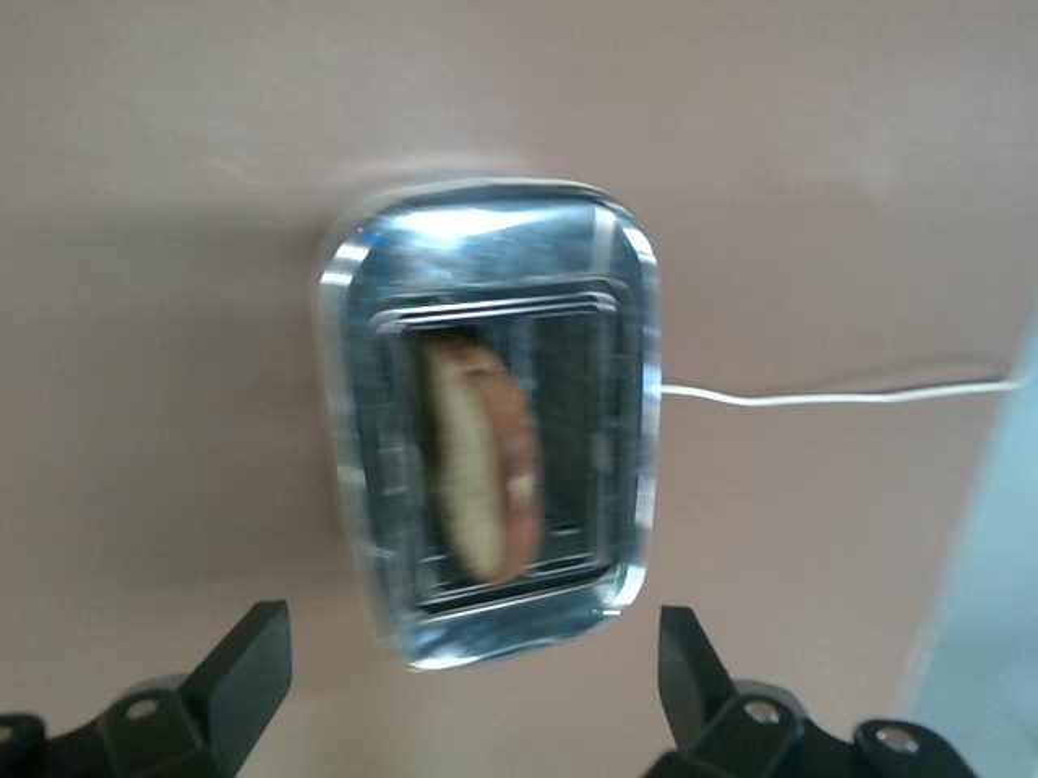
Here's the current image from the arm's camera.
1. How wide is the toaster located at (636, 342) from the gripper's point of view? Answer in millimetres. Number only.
162
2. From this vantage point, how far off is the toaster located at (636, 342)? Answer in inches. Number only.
11.9
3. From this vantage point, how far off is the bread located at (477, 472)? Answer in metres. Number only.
0.266
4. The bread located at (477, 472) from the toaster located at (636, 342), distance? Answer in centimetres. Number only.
10.1
